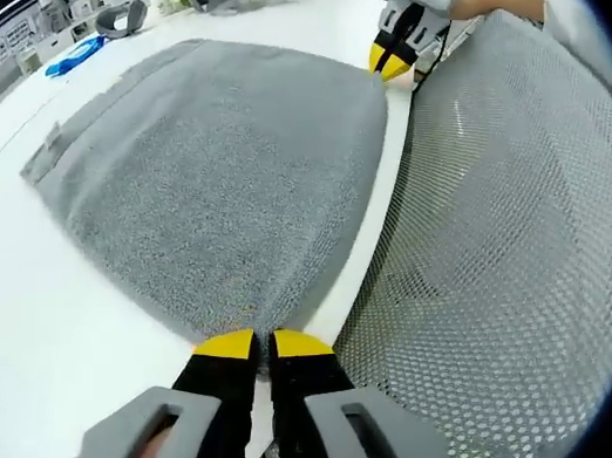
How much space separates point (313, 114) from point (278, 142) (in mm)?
52

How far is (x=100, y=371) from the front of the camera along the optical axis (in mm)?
91

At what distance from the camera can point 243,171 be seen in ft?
0.548

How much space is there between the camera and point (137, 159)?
0.159m

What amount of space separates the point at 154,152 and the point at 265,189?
0.099m

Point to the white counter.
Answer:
[12,307]

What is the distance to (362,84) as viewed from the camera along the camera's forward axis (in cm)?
25.1

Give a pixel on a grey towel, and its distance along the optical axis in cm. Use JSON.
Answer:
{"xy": [223, 177], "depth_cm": 16.2}

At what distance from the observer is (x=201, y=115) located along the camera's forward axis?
0.194 m

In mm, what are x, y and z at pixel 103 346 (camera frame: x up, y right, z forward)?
(-74, -117, 99)

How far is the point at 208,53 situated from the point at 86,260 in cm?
31.1

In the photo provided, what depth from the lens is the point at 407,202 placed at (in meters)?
0.181

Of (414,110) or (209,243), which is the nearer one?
(209,243)

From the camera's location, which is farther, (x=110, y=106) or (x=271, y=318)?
(x=110, y=106)

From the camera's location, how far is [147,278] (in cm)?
12.0

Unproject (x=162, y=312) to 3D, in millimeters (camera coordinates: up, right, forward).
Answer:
(-47, -77, 114)

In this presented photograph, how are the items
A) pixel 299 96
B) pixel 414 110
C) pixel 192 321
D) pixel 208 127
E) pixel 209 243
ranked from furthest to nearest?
pixel 414 110 → pixel 299 96 → pixel 208 127 → pixel 209 243 → pixel 192 321

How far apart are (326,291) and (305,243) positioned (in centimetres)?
3.1

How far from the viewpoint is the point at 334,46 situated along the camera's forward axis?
0.327m
